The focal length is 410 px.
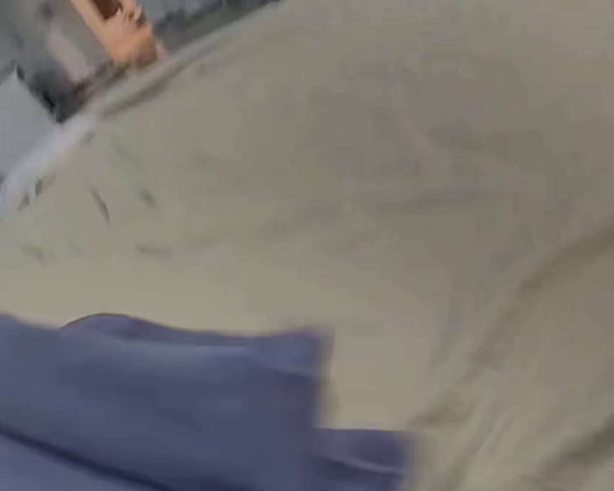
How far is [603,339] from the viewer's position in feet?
0.43

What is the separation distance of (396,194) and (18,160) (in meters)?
2.86

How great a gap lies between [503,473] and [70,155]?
893 mm

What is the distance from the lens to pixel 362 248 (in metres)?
0.22

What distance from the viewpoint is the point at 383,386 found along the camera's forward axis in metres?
0.16

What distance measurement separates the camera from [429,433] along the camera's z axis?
140mm

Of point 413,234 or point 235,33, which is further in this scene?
point 235,33

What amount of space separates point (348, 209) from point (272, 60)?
0.36 meters

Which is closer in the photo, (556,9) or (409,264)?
(409,264)

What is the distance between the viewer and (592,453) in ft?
0.35

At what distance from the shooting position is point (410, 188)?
236mm

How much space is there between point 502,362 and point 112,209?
407 mm

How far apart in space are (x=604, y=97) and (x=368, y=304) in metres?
0.23

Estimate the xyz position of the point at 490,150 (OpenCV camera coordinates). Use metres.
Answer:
(0.109, -0.061, 0.232)

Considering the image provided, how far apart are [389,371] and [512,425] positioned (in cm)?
5.6

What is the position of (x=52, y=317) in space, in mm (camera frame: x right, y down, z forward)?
(-241, 55, 340)

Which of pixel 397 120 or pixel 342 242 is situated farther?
pixel 397 120

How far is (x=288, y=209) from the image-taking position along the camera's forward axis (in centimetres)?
27.1

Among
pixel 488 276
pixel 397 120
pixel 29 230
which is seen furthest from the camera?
pixel 29 230

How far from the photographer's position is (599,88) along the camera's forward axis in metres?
0.24

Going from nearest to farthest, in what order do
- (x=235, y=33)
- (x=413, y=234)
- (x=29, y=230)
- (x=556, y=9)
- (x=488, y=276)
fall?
1. (x=488, y=276)
2. (x=413, y=234)
3. (x=556, y=9)
4. (x=29, y=230)
5. (x=235, y=33)

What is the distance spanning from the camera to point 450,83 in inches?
12.01

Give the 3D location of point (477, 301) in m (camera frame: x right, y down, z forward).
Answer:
(0.075, 0.022, 0.170)
